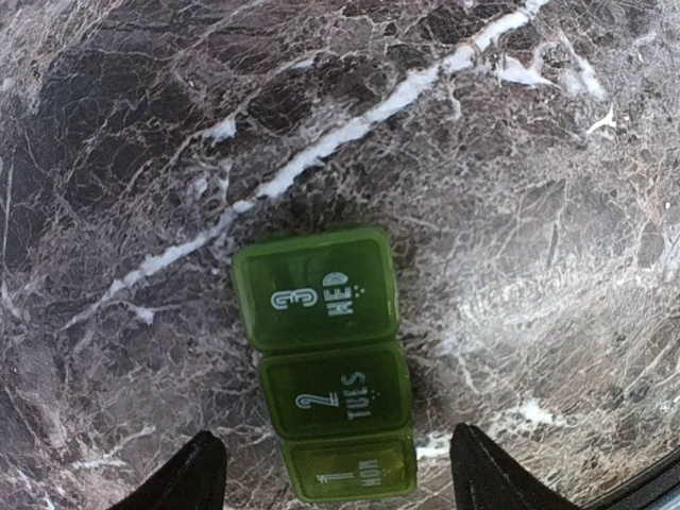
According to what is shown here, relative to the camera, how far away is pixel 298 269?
8.7cm

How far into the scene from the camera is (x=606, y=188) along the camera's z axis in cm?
10.0

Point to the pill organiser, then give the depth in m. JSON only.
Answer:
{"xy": [329, 360], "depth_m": 0.092}

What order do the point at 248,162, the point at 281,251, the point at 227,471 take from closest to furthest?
the point at 281,251 → the point at 248,162 → the point at 227,471

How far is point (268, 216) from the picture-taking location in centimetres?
11.0

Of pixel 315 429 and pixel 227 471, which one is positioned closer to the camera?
pixel 315 429

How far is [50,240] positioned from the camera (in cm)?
11.9

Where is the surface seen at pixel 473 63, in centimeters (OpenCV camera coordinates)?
(4.4, -6.0, 9.7)

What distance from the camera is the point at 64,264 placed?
120 millimetres

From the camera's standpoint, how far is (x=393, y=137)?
0.103 meters

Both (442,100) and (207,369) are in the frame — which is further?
(207,369)

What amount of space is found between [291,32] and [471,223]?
0.082m

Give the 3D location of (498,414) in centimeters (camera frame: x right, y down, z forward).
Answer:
(6.3, 5.9, 11.8)

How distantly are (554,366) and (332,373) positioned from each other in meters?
0.085

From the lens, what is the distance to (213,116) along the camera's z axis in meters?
0.106

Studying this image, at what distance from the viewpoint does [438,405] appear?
0.389ft

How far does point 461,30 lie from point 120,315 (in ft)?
0.509

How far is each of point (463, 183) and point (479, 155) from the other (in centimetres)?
1.0
